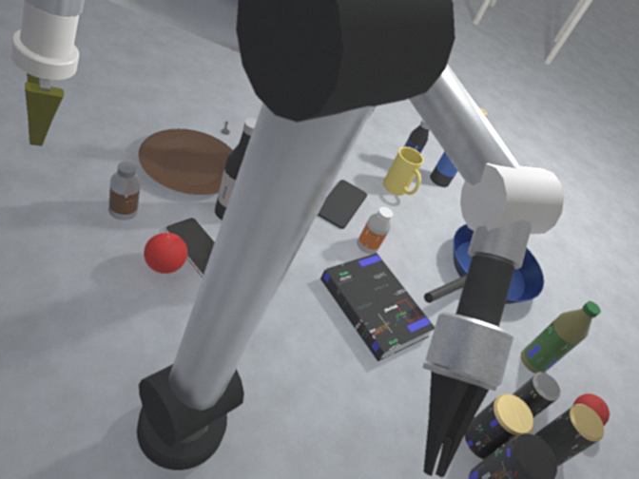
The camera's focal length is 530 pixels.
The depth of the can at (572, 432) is 875 mm.
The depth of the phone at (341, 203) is 1249 mm.
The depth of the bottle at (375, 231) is 1127 mm.
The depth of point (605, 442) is 1019 mm.
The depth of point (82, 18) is 1445 mm.
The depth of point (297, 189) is 390 mm.
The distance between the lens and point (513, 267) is 551 mm.
